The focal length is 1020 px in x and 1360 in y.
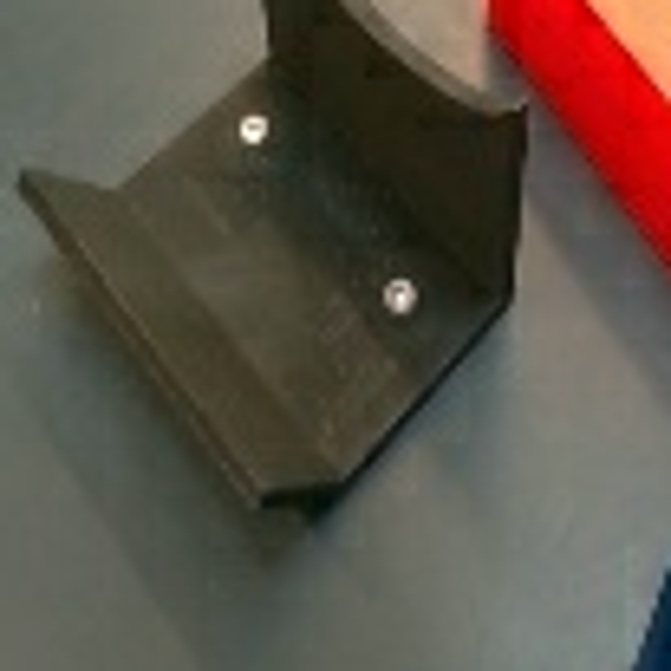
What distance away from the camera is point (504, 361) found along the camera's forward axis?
0.33 meters

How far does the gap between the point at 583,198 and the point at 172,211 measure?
144mm

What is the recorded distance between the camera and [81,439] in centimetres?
33.1

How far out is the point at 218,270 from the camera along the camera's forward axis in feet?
1.13

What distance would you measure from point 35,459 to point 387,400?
0.362 ft

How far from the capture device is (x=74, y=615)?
0.31 metres

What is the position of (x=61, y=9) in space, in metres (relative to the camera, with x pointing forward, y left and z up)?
(0.414, 0.108, 0.097)

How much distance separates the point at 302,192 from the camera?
14.03 inches

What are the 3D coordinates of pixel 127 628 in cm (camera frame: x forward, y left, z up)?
(30.3, 5.9, -6.3)

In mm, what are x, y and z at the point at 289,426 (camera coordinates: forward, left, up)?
(313, 13, -21)

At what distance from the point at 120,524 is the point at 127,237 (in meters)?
0.07

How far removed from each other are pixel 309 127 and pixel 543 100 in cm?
8.8

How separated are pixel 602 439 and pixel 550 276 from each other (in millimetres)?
49

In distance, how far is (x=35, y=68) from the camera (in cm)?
40.1

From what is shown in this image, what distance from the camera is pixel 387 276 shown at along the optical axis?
13.35 inches

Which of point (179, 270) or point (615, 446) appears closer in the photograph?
point (615, 446)

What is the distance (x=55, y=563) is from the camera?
0.31 metres

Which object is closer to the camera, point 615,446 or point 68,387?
point 615,446

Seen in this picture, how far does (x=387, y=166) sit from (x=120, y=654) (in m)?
0.14

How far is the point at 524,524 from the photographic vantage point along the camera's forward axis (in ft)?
1.00
